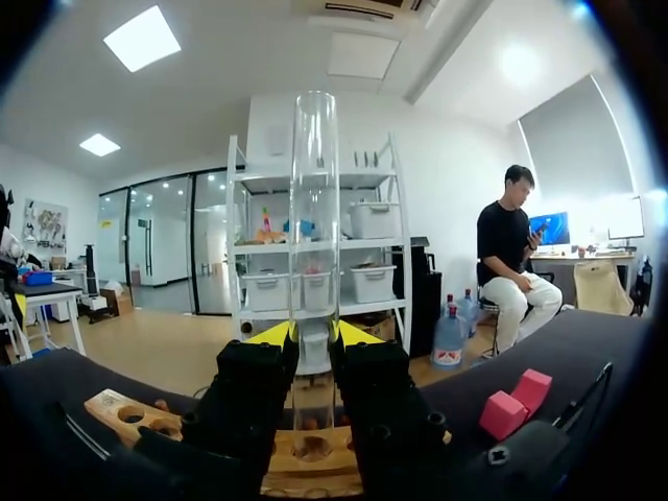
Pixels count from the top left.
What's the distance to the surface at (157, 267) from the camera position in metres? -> 3.21
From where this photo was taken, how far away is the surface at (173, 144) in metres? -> 2.55
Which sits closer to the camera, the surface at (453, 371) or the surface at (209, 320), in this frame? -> surface at (453, 371)
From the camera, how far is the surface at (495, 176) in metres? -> 1.91
